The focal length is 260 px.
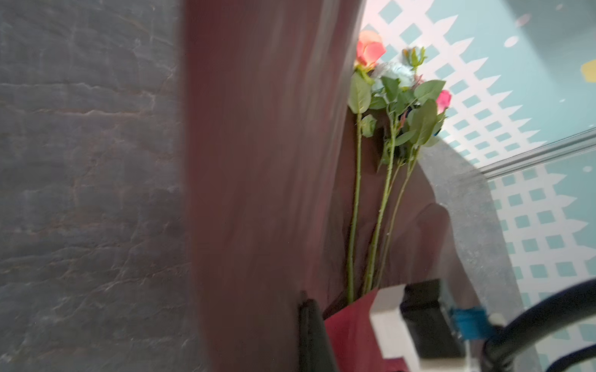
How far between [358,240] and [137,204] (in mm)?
243

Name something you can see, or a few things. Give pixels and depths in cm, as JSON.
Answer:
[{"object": "flowers", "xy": [392, 100], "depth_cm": 40.9}]

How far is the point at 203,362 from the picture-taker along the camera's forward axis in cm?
19.1

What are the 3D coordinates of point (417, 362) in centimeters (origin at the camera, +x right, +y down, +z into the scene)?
(6.8, 9.4, 15.2)

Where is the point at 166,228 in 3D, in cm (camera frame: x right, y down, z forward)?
(-10.2, 3.0, 20.0)

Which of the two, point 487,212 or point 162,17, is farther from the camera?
point 487,212

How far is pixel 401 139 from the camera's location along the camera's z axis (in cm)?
40.1

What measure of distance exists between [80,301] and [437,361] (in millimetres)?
212

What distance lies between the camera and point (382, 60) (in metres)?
0.501

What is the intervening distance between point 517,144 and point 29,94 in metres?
0.933

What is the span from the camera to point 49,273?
0.156m

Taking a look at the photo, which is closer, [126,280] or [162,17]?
[126,280]

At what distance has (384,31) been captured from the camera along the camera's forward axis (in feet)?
1.481

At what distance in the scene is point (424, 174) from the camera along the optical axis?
1.665ft

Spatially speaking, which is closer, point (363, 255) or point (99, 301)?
point (99, 301)

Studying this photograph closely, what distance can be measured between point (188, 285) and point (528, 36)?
63.9cm

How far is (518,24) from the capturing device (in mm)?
424

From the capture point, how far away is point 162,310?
0.605 feet
